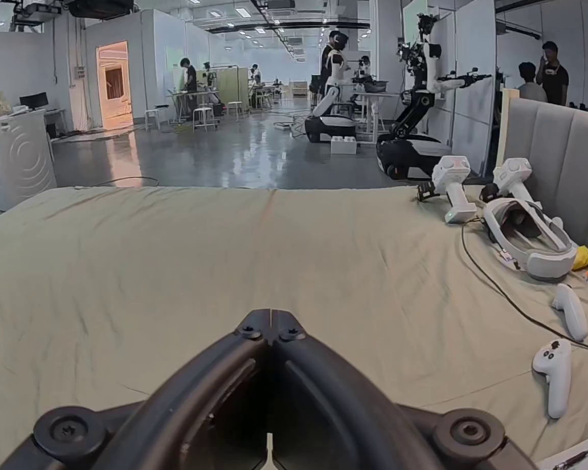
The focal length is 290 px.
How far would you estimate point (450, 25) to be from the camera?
8.145 ft

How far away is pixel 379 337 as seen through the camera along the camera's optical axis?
0.435 metres

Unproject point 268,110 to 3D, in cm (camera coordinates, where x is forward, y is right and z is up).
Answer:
(612.9, -55.8, 281.8)

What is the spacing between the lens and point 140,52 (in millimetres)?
5241

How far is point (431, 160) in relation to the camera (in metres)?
2.361

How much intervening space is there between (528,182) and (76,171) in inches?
171.57

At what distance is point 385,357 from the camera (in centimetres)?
39.9

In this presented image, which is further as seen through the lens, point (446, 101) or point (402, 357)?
point (446, 101)

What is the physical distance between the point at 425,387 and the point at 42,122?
3.065 m

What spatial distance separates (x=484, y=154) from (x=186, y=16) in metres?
7.417

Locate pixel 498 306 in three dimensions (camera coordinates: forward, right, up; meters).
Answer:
(0.458, 0.384, -0.150)

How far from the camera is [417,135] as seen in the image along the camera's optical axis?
8.516 feet

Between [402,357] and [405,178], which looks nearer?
[402,357]

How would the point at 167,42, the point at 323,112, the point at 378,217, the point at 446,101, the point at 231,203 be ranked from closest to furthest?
the point at 378,217 → the point at 231,203 → the point at 446,101 → the point at 323,112 → the point at 167,42

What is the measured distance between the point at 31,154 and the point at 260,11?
625.2 cm

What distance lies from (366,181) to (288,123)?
3.257 metres

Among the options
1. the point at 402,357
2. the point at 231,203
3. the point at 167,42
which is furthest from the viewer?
the point at 167,42

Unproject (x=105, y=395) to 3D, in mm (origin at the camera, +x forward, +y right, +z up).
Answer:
(309, -249, -234)

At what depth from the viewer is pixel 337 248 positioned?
2.183 feet

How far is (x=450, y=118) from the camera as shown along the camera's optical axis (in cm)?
298.1

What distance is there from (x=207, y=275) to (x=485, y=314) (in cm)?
53.4

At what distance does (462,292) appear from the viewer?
1.663 ft

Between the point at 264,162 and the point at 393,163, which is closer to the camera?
the point at 393,163
